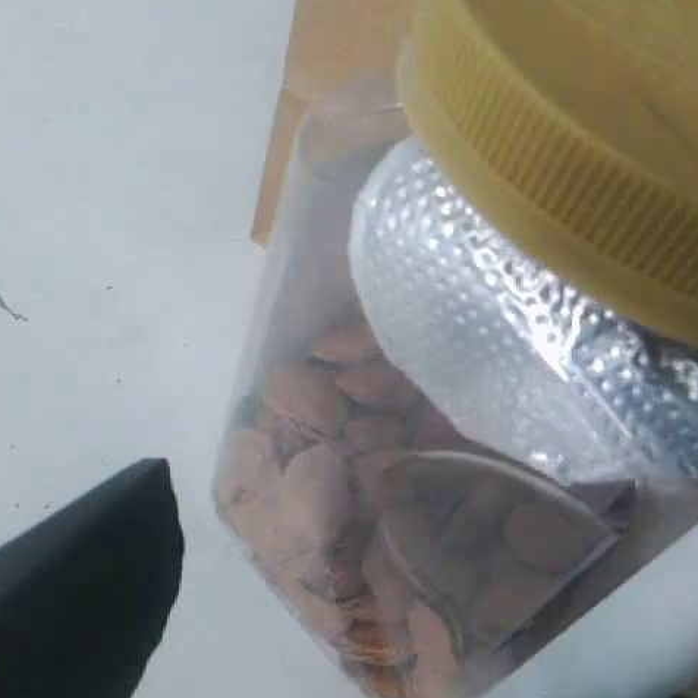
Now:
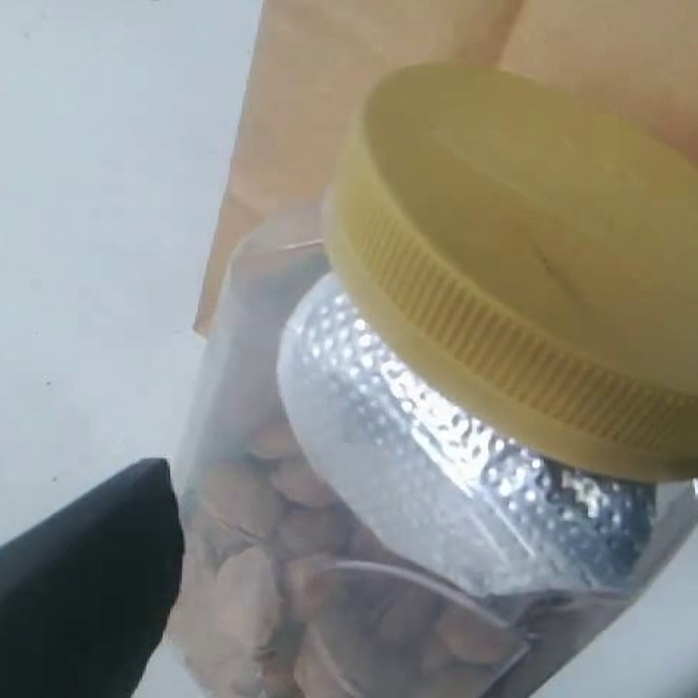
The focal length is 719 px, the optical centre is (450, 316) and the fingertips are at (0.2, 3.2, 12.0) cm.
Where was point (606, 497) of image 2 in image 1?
out of view
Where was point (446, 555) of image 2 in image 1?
[529, 440]
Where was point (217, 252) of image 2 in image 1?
[274, 153]
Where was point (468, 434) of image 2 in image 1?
[559, 308]
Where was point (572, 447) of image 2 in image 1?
[679, 318]
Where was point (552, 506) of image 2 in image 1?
[649, 387]
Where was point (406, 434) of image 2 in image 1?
[490, 310]
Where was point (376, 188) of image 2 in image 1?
[464, 23]
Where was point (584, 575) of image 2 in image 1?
[681, 462]
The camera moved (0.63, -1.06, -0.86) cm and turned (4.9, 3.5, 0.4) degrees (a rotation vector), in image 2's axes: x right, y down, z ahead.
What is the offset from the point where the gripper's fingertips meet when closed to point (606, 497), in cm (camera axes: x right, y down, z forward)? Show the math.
Match in image 1: out of view, so can't triangulate
Depth ≈ 11.2 cm
Right of the camera = (x - centre x) × depth / focal length = (606 - 450) × 11.2 / 719 = 2.4 cm
Down from the camera = (y - centre y) × depth / focal length = (497 - 316) × 11.2 / 719 = 2.8 cm
From the fingertips = (right, down, depth) - fingertips = (2.4, 2.8, 11.2) - (0.2, 3.2, 12.0) = (2.2, -0.4, -0.8) cm
Would closing now pinch that exact spot? maybe
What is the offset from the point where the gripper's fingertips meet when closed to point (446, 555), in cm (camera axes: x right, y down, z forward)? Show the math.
Match in image 1: (529, 440)
Lens distortion: small
Corrected for the turn = (529, 440) rotated by (-4.9, -3.5, -0.4) degrees = (487, 503)
Shift in y = 503 - 555 = -52 px
Pixels from centre = 503 - 316 = 187 px
Depth = (focal length × move down - pixels from centre × move ahead) / shift = (719 × (-1.06) - 187 × (-0.86)) / (-52) = (-762.14 - (-160.82)) / (-52) = -601.32 / (-52) = 11.6 cm
Right of the camera = (x - centre x) × depth / focal length = (446 - 450) × 11.6 / 719 = -0.1 cm
Down from the camera = (y - centre y) × depth / focal length = (555 - 316) × 11.6 / 719 = 3.9 cm
From the fingertips = (right, down, depth) - fingertips = (-0.1, 3.9, 11.6) - (0.2, 3.2, 12.0) = (-0.3, 0.7, -0.4) cm
Would closing now pinch that exact spot? yes
